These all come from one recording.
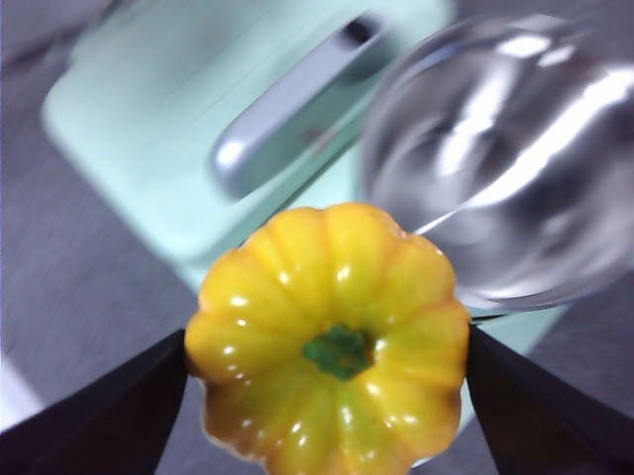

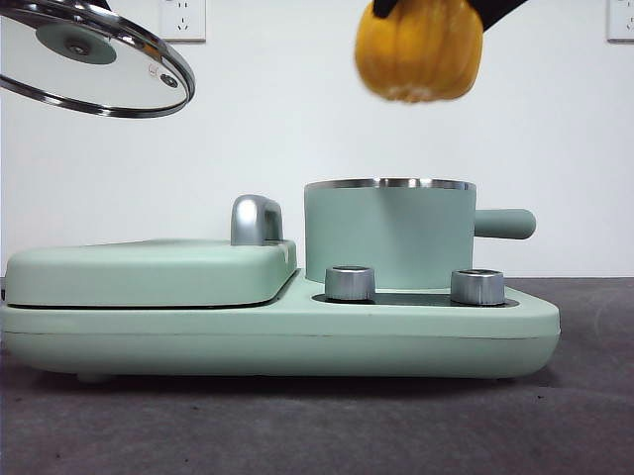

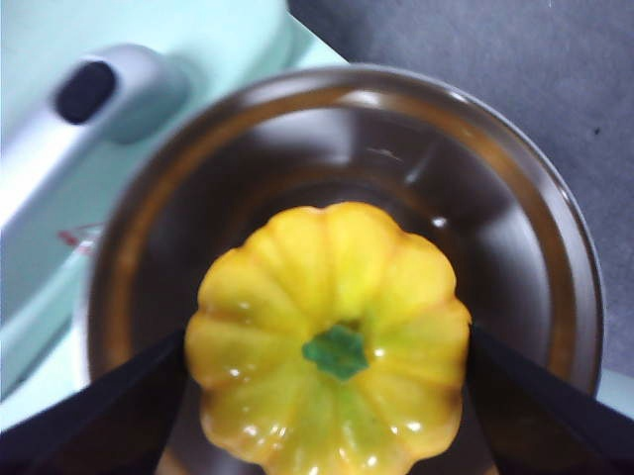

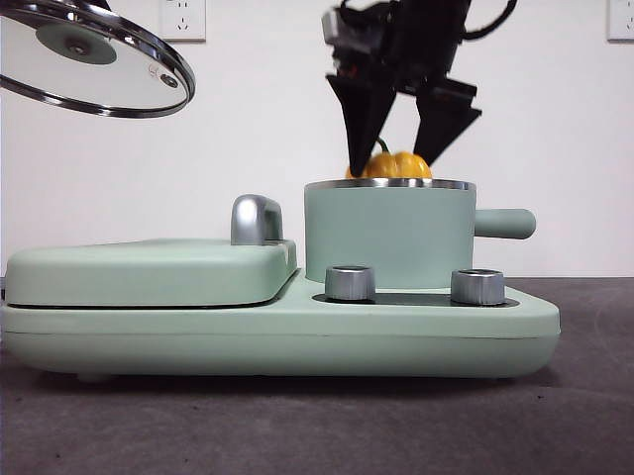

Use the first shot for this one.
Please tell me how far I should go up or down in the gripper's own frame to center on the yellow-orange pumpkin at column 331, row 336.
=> Jog 1.6cm up.
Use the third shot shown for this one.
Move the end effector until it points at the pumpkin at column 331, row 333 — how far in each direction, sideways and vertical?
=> Just 0.0cm right and 1.7cm up.
